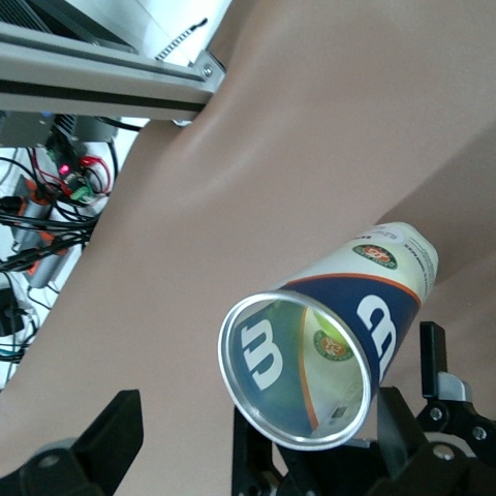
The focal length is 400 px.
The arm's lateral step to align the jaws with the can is 2 centimetres to the right.
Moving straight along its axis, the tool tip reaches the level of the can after 4 centimetres.
